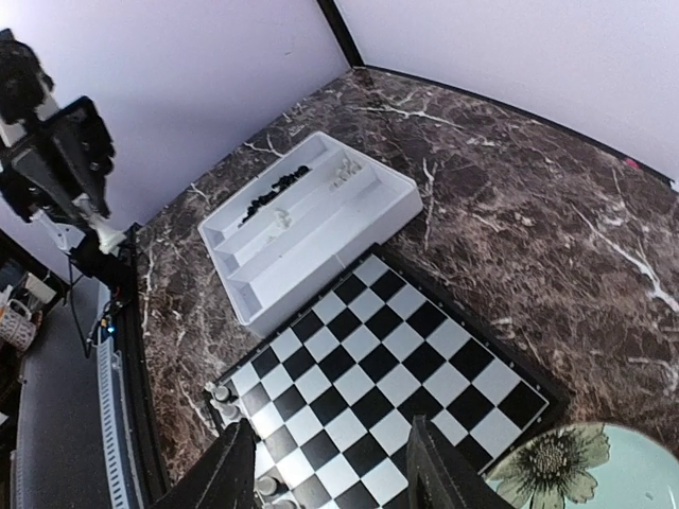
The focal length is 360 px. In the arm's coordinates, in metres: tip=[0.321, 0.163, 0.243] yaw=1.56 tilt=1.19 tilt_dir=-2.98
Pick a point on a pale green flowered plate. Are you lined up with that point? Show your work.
Pale green flowered plate: pixel (595, 466)
Where the gripper would land if lowered straight down: (441, 483)
Offset right in the picture ≈ 0.130 m
Offset up in the picture ≈ -0.017 m (measured in the arm's xy plane; from this camera angle, the point appears above the landing spot)
Picture right, in the arm's axes = (cos(yaw), sin(yaw)) = (cos(1.56), sin(1.56)) = (0.011, 1.000)
Picture up, in the arm's axes = (-sin(yaw), cos(yaw)) = (-1.000, 0.011)
Move = offset right × picture right + offset up × picture up = 0.130 × (0.011, 1.000) + (-0.017) × (-1.000, 0.011) = (0.018, 0.130) m
Target = tip + move = (0.321, 0.163) + (0.018, 0.130) = (0.339, 0.293) m
Distance to move = √(0.018² + 0.130²) = 0.131 m
Lined up (within 0.02 m)? 0.131 ≥ 0.02, so no
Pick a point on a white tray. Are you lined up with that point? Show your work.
White tray: pixel (272, 265)
Where the gripper would land if lowered straight down: (441, 483)
Offset right in the picture ≈ -0.192 m
Offset up in the picture ≈ 0.300 m
Picture right, in the arm's axes = (cos(yaw), sin(yaw)) = (cos(1.56), sin(1.56)) = (0.011, 1.000)
Picture up, in the arm's axes = (-sin(yaw), cos(yaw)) = (-1.000, 0.011)
Move = offset right × picture right + offset up × picture up = -0.192 × (0.011, 1.000) + 0.300 × (-1.000, 0.011) = (-0.302, -0.189) m
Target = tip + move = (0.321, 0.163) + (-0.302, -0.189) = (0.019, -0.026) m
Distance to move = √((-0.302)² + (-0.189)²) = 0.356 m
Lined up (within 0.02 m)? 0.356 ≥ 0.02, so no
